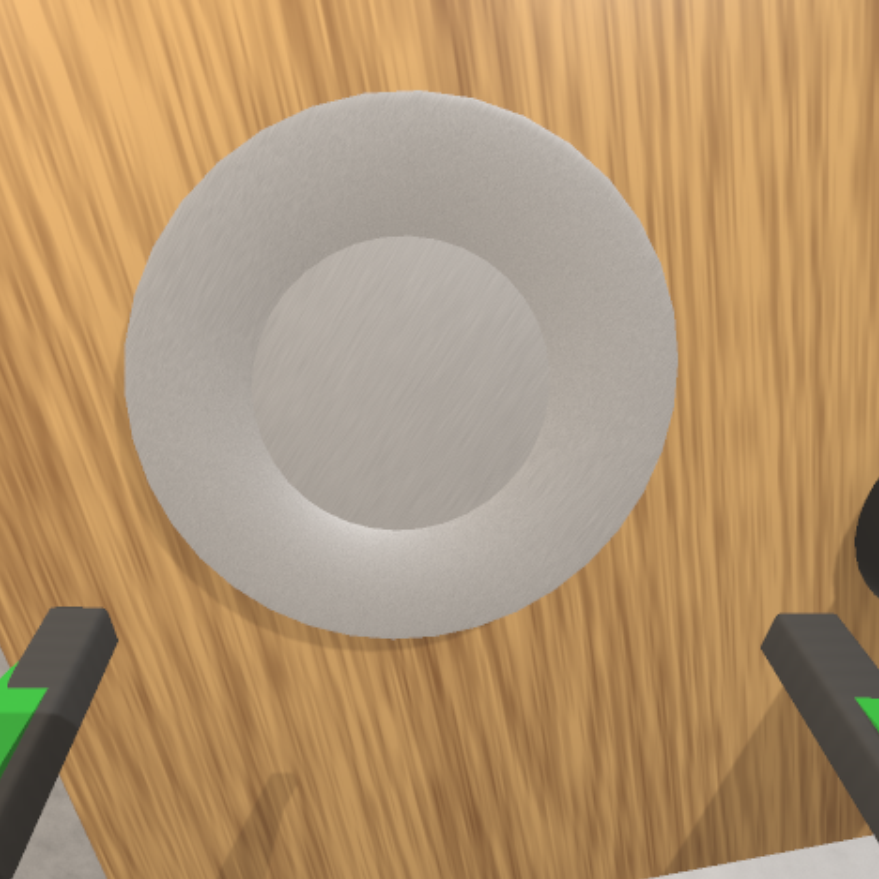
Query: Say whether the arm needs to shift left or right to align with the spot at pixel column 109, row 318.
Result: I'd say left.
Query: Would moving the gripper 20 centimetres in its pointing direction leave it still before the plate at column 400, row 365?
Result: no
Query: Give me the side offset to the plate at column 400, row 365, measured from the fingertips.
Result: Estimate: 0.2 centimetres to the left.
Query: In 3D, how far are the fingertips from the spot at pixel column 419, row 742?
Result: Roughly 21.6 centimetres.
